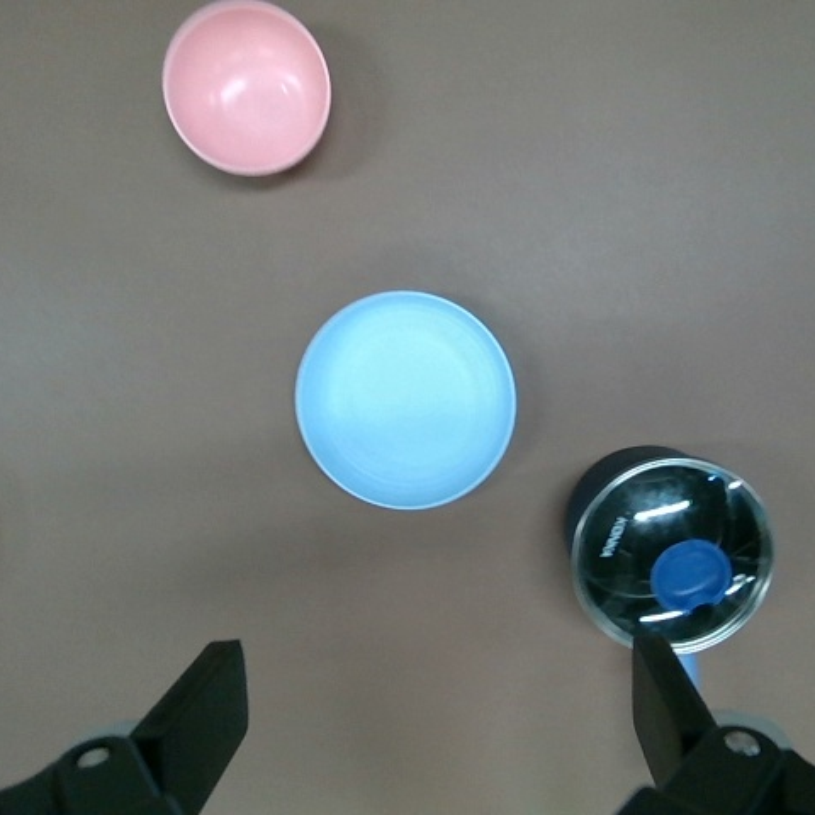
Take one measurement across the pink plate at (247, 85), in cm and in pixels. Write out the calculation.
Real size: about 13.8 cm
Opposite edges: (163, 88), (330, 88)
Apparent size = 330 - 163 = 167 px
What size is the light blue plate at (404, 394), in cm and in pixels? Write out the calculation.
Real size: about 19.9 cm
Opposite edges: (296, 400), (515, 400)
Apparent size = 515 - 296 = 219 px
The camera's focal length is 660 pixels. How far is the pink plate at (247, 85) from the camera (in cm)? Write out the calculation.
Depth = focal length * real size / apparent size = 660 * 13.8 / 167 = 54.5 cm
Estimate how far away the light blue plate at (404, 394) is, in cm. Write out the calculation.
Depth = focal length * real size / apparent size = 660 * 19.9 / 219 = 60.0 cm
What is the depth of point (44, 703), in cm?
64.7
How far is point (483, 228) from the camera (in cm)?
60.0
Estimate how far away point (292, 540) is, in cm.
62.8
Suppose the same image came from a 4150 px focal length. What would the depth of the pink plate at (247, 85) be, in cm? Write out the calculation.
Depth = focal length * real size / apparent size = 4150 * 13.8 / 167 = 342.9 cm
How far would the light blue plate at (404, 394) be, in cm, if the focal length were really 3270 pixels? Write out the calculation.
Depth = focal length * real size / apparent size = 3270 * 19.9 / 219 = 297.1 cm
